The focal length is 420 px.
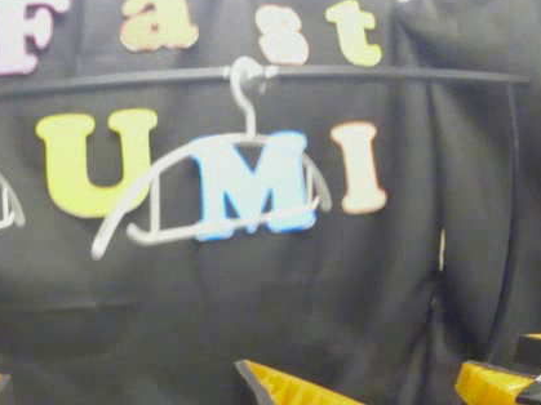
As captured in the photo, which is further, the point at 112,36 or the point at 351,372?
the point at 351,372

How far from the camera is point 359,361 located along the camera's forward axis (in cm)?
76.5

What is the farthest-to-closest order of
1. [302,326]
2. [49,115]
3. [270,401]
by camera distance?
[302,326] > [49,115] > [270,401]

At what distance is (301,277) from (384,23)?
0.594 metres

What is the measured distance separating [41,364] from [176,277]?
269 mm

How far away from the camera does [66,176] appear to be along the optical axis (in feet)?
1.783

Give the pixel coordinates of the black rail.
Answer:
(386, 75)

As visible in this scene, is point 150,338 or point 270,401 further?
point 150,338

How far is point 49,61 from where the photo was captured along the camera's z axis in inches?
21.29

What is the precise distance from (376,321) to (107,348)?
19.54 inches

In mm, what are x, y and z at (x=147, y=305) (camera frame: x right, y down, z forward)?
(-178, 181, 595)

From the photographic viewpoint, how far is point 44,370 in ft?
1.746

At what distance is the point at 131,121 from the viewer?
0.572 metres

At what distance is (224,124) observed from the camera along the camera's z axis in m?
0.633

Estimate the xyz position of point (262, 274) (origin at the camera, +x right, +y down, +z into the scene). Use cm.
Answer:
(-0.8, 13.1, 67.0)

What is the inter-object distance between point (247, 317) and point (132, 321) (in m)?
0.188

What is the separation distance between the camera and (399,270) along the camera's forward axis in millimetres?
767

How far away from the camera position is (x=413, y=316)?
2.640ft
